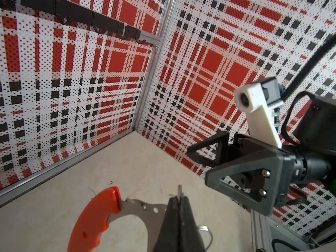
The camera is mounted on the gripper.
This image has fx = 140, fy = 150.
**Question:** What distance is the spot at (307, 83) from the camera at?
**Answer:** Roughly 466mm.

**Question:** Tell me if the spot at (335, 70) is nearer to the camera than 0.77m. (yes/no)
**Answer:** Yes

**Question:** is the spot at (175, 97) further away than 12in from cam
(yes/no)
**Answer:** Yes

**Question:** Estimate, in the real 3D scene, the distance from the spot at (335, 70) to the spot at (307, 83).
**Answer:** Straight line: 75mm.

